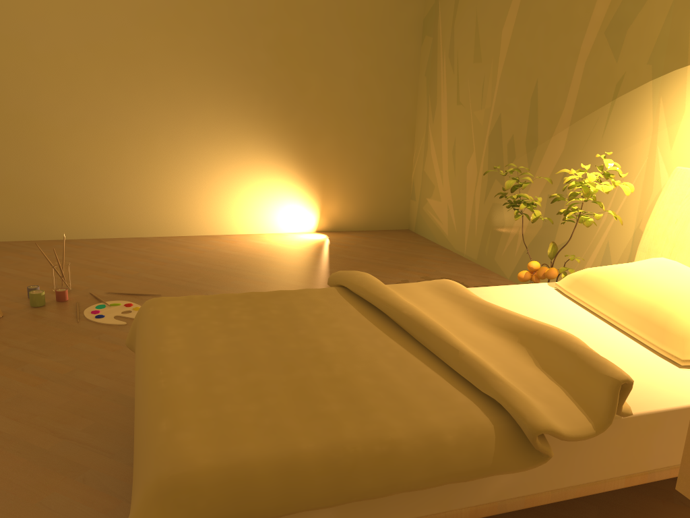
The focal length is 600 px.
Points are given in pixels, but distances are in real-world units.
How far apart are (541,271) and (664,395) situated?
130 cm

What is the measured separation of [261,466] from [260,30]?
4.12m

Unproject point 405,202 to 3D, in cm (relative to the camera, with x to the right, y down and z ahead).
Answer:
(55, -52, 541)

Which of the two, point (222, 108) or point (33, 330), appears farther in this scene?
point (222, 108)

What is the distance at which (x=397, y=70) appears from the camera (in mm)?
5071

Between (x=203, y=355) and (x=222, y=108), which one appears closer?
(x=203, y=355)

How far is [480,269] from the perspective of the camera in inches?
167

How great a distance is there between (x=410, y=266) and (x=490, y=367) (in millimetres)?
2733

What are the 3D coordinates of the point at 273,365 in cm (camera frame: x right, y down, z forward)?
(-19, 28, 159)

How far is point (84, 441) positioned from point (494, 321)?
139cm

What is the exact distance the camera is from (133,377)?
7.91 ft

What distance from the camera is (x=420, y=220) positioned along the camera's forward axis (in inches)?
207

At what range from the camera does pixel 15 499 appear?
5.47 feet

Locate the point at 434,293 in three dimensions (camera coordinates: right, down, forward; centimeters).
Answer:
(34, 13, 225)

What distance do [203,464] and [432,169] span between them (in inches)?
163

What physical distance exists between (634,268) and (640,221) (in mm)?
791

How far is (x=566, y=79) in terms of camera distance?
3.40m

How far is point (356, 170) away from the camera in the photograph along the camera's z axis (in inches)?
204

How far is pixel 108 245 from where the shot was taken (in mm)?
4456

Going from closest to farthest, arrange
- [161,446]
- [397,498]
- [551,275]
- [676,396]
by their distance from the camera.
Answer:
[161,446]
[397,498]
[676,396]
[551,275]

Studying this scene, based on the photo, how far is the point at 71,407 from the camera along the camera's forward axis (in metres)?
2.16

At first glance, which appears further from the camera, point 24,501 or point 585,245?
point 585,245

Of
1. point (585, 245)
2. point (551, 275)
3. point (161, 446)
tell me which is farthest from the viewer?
point (585, 245)
